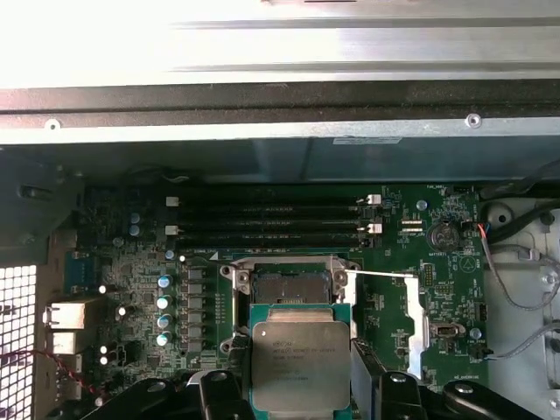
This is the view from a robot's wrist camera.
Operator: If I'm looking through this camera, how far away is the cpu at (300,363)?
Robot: 14.4 cm.
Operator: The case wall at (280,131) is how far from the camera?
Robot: 11.2 cm.
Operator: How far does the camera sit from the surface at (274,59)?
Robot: 28.3 cm.
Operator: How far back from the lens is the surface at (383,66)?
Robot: 28.2 cm.
